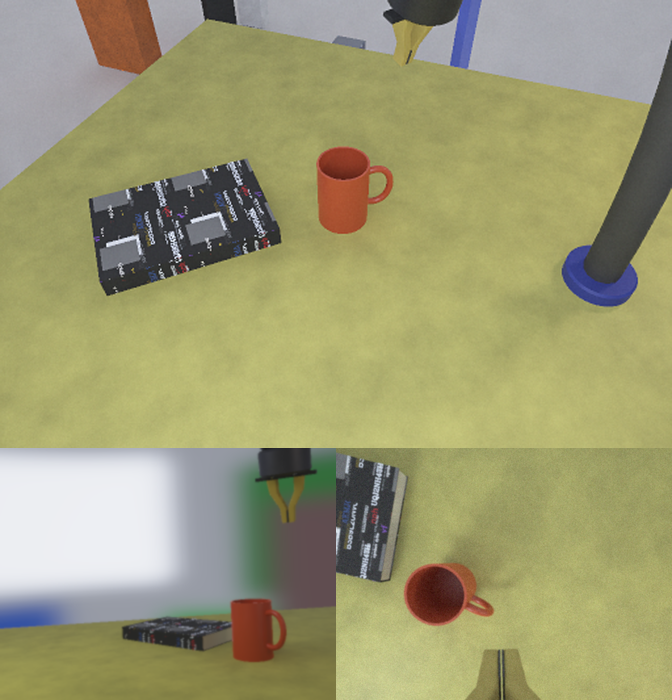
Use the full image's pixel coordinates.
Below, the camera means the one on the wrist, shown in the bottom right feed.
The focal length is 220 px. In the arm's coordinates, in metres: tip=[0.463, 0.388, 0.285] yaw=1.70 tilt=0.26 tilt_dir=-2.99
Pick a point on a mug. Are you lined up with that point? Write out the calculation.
Mug: at (442, 594)
Going straight down, the gripper lands at: (500, 595)
Offset right in the image ~ -0.092 m
Offset up in the image ~ 0.005 m
Image right, in the arm's axes = (cos(yaw), sin(yaw)) = (cos(1.70), sin(1.70)) = (-0.129, 0.992)
Image up, in the arm's axes = (-sin(yaw), cos(yaw)) = (-0.992, -0.129)
Move = offset right * image right + offset up * image up = -0.092 * (-0.129, 0.992) + 0.005 * (-0.992, -0.129) = (0.007, -0.092) m
New position = tip + move = (0.463, 0.388) + (0.007, -0.092) = (0.470, 0.296) m
Distance to move = sqrt(0.007**2 + (-0.092)**2) = 0.092 m
Lined up (within 0.02 m)? 0.092 >= 0.02, so no
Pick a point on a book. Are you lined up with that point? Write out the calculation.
Book: at (347, 513)
Going straight down, the gripper lands at: (500, 595)
Offset right in the image ~ -0.213 m
Offset up in the image ~ 0.128 m
Image right, in the arm's axes = (cos(yaw), sin(yaw)) = (cos(1.70), sin(1.70)) = (-0.129, 0.992)
Image up, in the arm's axes = (-sin(yaw), cos(yaw)) = (-0.992, -0.129)
Move = offset right * image right + offset up * image up = -0.213 * (-0.129, 0.992) + 0.128 * (-0.992, -0.129) = (-0.099, -0.228) m
New position = tip + move = (0.463, 0.388) + (-0.099, -0.228) = (0.364, 0.160) m
Distance to move = sqrt((-0.099)**2 + (-0.228)**2) = 0.249 m
Lined up (within 0.02 m)? 0.249 >= 0.02, so no
